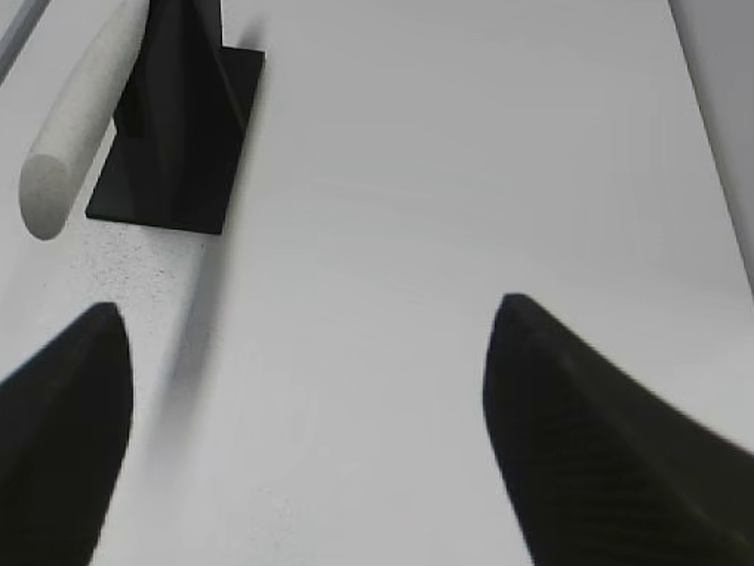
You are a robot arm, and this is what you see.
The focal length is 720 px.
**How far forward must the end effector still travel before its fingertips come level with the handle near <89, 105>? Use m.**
0.171 m or so.

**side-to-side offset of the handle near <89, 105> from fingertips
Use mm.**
82 mm left, more or less.

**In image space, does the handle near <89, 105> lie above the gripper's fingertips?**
Yes.

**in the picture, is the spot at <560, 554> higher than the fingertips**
No.

